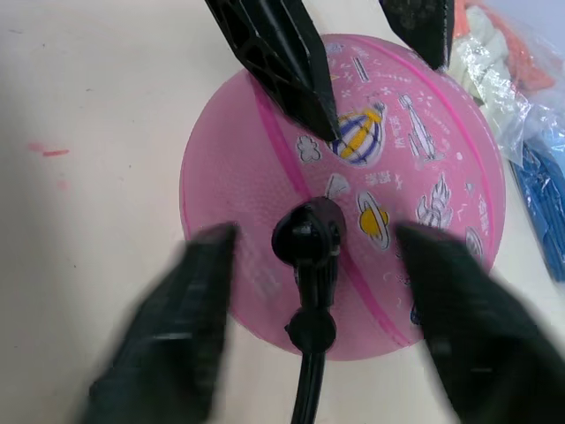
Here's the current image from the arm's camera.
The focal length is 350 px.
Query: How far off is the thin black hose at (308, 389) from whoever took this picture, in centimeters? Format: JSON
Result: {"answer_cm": 10.3}
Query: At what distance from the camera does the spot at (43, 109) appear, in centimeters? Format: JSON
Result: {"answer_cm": 23.6}
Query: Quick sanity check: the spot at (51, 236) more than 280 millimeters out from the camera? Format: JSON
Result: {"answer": false}
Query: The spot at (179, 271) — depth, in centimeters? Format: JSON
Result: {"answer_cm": 7.8}
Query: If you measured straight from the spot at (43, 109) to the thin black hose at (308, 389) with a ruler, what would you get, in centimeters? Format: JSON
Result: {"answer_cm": 25.1}
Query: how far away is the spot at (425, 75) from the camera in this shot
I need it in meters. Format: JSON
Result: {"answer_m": 0.131}
